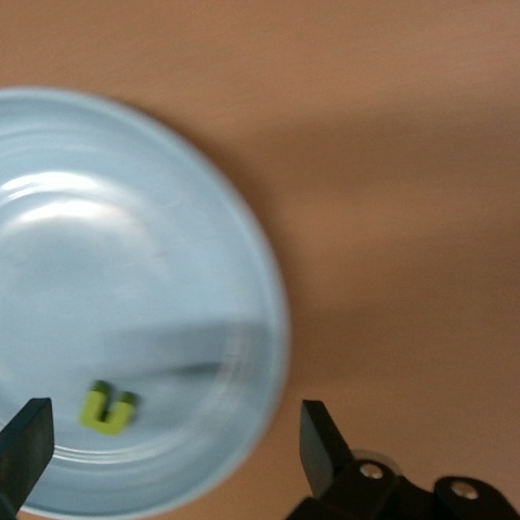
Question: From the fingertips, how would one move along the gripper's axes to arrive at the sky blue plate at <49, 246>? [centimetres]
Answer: 6.0 cm to the left, 6.8 cm up, 3.3 cm forward

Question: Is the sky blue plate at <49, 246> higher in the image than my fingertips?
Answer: yes

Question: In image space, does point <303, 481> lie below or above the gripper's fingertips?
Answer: below

